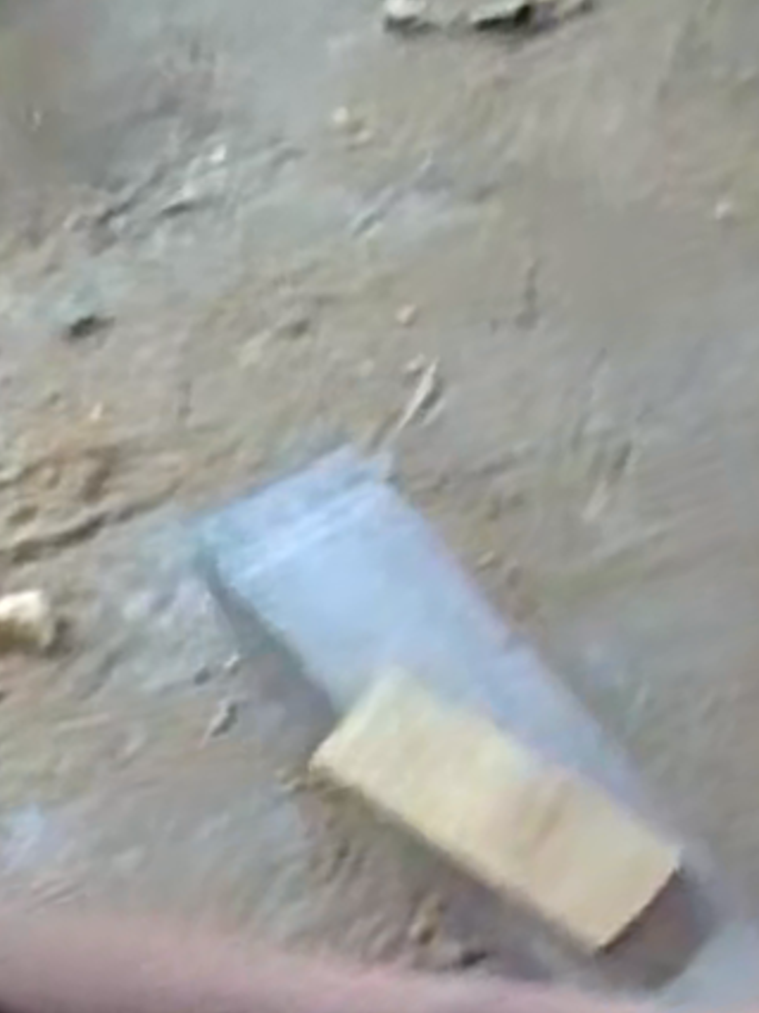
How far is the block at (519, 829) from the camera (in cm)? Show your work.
Opposite edges: (347, 711), (655, 904)
True size: about 11.6 cm
Size in pixels = sqrt((655 - 347)^2 + (904 - 711)^2) = 363 px
Focal length: about 1830 px
Distance = focal length * true size / size in pixels = 1830 * 11.6 / 363 = 58.5 cm
